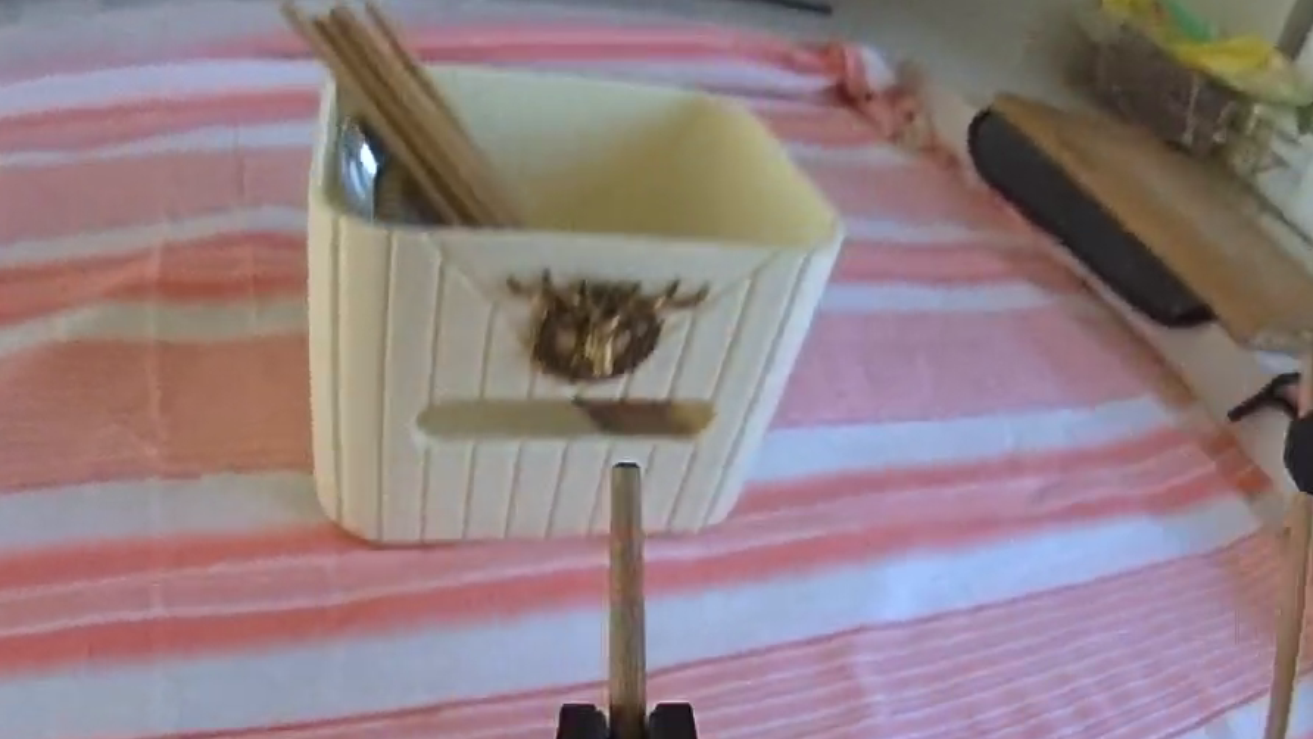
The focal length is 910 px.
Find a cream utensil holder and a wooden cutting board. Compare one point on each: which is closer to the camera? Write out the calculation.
Cream utensil holder: at (489, 373), depth ≈ 26.2 cm
Wooden cutting board: at (1193, 214), depth ≈ 55.6 cm
Compare the depths: 26.2 < 55.6
Answer: cream utensil holder
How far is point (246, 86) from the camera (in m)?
0.521
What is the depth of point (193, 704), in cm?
24.8
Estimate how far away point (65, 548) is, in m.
0.272
